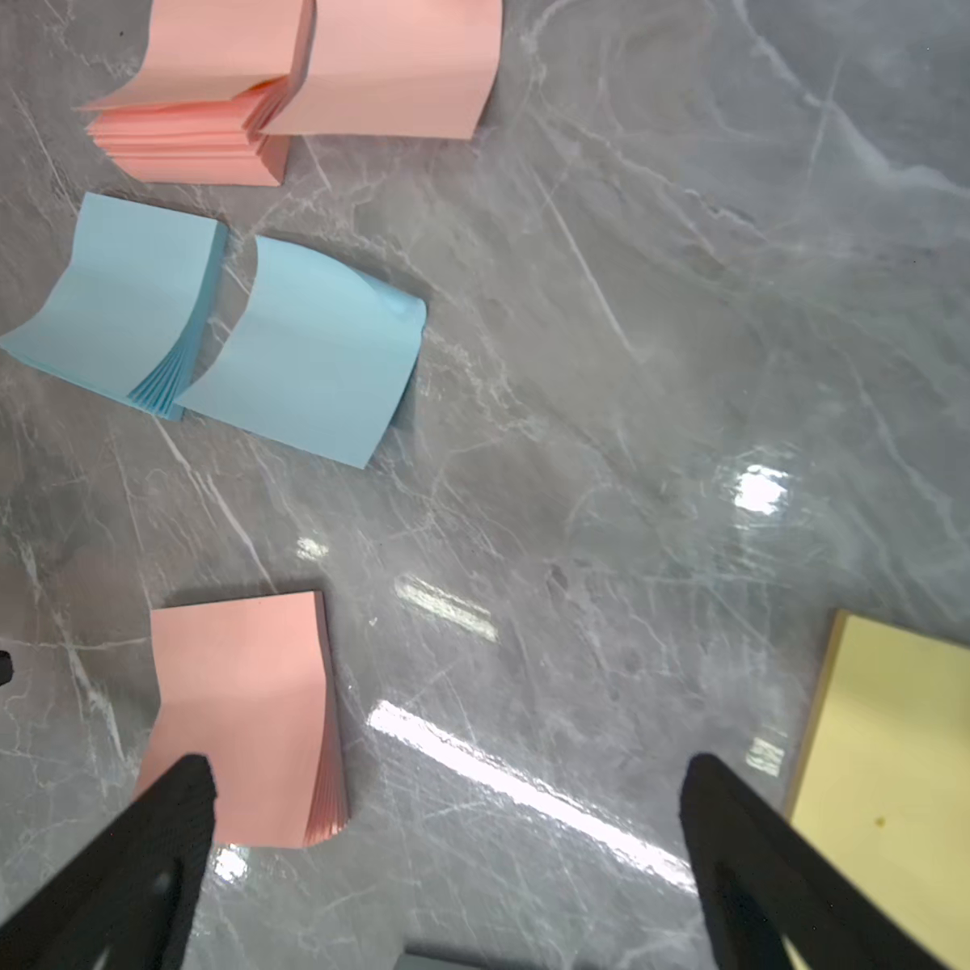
What 3D move in camera directions (left/right, up/down, forward/back) takes the pink paper at (x=241, y=655) to the position of the blue page at (x=305, y=378)? Report lengths in inches. A rough figure will do.
Right 1in; up 4in; back 0in.

Considering only straight-line distance, is the pink page at (x=402, y=58) more than 20in from the gripper's fingertips? Reply YES or NO.
NO.

